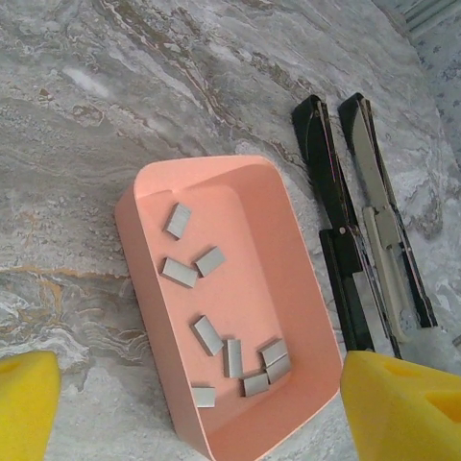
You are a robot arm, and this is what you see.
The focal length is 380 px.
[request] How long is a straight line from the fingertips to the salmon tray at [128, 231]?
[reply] roughly 0.146 m
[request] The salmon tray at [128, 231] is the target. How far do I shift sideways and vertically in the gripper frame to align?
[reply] left 0.043 m and down 0.028 m
